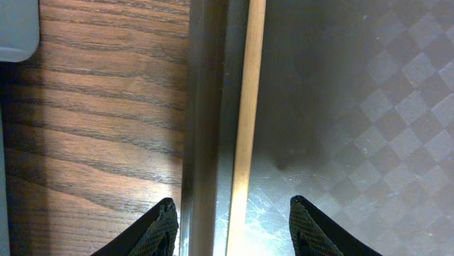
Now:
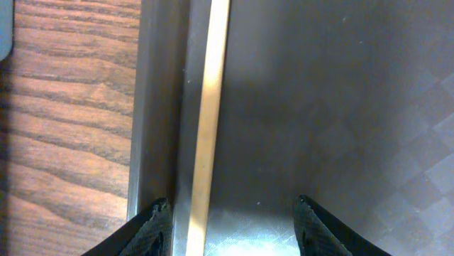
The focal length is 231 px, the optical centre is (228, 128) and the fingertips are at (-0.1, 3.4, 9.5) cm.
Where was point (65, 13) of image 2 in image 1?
[96, 6]
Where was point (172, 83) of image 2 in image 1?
[216, 74]
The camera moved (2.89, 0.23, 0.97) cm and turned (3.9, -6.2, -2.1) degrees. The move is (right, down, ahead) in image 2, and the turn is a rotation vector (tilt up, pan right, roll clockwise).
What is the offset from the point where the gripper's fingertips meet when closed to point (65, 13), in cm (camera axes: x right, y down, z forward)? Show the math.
In image 1: (96, 6)
Lens distortion: small
With the camera's turn undone = (96, 6) rotated by (-3.9, 6.2, 2.1) degrees = (135, 27)
Shift in x = 135 - 65 = 70 px
Pixels from centre = 135 - 228 = -93 px
Depth = (focal length * move right - pixels from centre * move ahead) / shift = (231 * 2.89 - (-93) * 0.97) / 70 = (667.59 - (-90.21)) / 70 = 757.8 / 70 = 10.8 cm
Right of the camera = (x - centre x) * depth / focal length = (65 - 228) * 10.8 / 231 = -7.6 cm
Down from the camera = (y - centre y) * depth / focal length = (13 - 128) * 10.8 / 231 = -5.4 cm
From the fingertips = (right, down, depth) - fingertips = (-7.6, -5.4, 10.8) - (-0.1, 3.4, 9.5) = (-7.5, -8.8, 1.3) cm
Between the fingers? no
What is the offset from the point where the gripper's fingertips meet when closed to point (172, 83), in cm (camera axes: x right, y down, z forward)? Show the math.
In image 1: (216, 74)
Lens distortion: small
With the camera's turn undone = (216, 74) rotated by (-3.9, 6.2, 2.1) degrees = (243, 90)
Shift in x = 243 - 172 = 71 px
Pixels from centre = 243 - 228 = 15 px
Depth = (focal length * move right - pixels from centre * move ahead) / shift = (231 * 2.89 - 15 * 0.97) / 71 = (667.59 - 14.55) / 71 = 653.04 / 71 = 9.2 cm
Right of the camera = (x - centre x) * depth / focal length = (172 - 228) * 9.2 / 231 = -2.2 cm
Down from the camera = (y - centre y) * depth / focal length = (83 - 128) * 9.2 / 231 = -1.8 cm
From the fingertips = (right, down, depth) - fingertips = (-2.2, -1.8, 9.2) - (-0.1, 3.4, 9.5) = (-2.1, -5.2, -0.3) cm
Between the fingers? no
